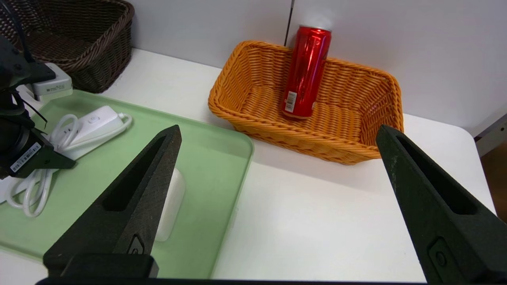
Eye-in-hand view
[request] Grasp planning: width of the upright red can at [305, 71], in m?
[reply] I'd estimate 0.056 m.
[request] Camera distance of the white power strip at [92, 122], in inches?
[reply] I'd estimate 16.2 in.
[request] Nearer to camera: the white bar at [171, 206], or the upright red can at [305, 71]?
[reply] Should be the white bar.
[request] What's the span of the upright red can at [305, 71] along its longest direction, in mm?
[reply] I'd say 148 mm.
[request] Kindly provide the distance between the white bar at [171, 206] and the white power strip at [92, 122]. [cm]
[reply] Around 20.0 cm.
